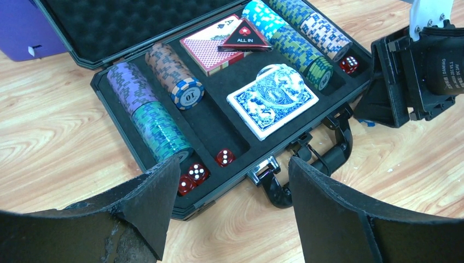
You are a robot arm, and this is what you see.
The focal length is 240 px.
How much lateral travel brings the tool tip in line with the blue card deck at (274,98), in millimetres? right: 45 millimetres
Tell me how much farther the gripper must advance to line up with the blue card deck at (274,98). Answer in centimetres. 12.2 centimetres
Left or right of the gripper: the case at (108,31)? left
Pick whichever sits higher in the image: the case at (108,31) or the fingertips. the case at (108,31)
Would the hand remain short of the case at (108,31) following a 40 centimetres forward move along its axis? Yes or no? no
